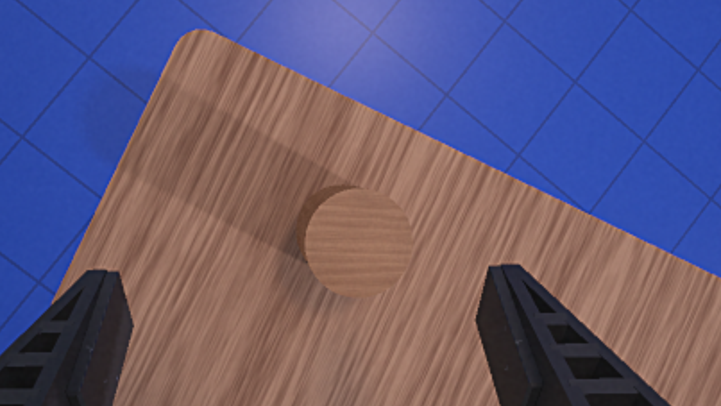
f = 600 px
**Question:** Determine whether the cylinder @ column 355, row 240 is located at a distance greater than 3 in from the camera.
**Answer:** yep

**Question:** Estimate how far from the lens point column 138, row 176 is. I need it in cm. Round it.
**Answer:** 20 cm

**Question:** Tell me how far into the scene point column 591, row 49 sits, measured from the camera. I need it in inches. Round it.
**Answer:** 9 in

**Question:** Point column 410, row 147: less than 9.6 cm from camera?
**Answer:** nope

